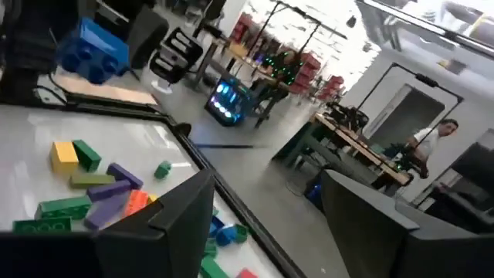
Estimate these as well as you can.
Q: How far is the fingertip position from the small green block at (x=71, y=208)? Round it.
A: 39 centimeters
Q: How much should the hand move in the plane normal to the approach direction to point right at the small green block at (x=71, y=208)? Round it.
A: 28 centimeters to the left, 17 centimeters down
